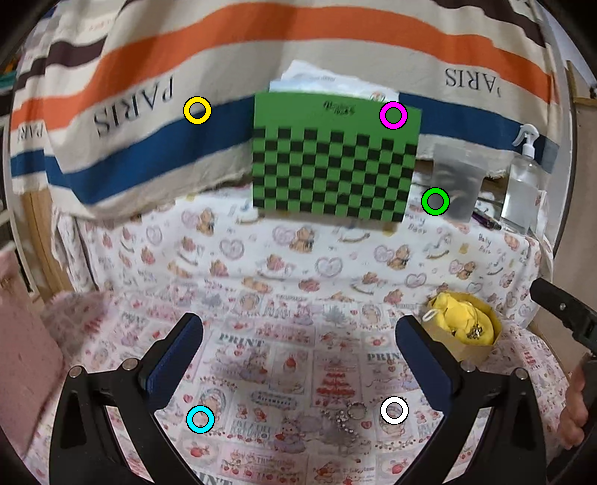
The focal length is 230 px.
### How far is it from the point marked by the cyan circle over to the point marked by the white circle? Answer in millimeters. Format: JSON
{"estimate_mm": 188}

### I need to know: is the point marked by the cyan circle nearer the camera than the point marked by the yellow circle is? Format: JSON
{"estimate": true}

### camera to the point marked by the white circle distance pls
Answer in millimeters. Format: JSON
{"estimate_mm": 173}

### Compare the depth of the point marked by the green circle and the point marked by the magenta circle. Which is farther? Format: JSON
{"estimate": "point marked by the green circle"}

